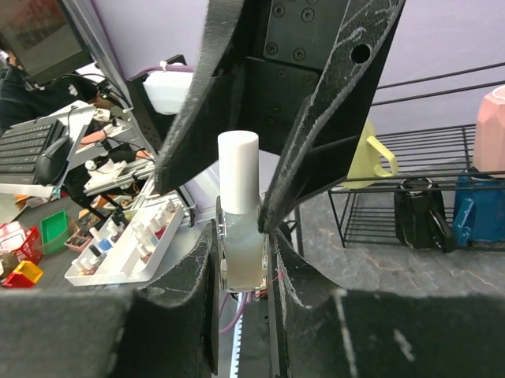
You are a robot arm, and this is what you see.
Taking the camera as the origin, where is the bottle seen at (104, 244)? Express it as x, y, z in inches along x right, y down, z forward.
(-16.6, 6.2, 34.7)

